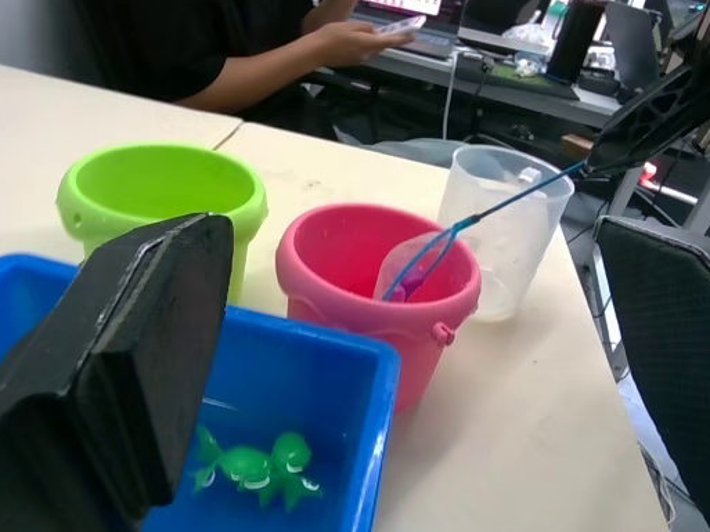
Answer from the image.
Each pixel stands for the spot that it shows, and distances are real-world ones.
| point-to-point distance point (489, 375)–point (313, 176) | 0.329 metres. |
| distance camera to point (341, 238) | 0.351 metres. |
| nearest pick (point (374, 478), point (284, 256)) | Point (374, 478). |
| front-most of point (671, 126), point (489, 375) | Point (671, 126). |
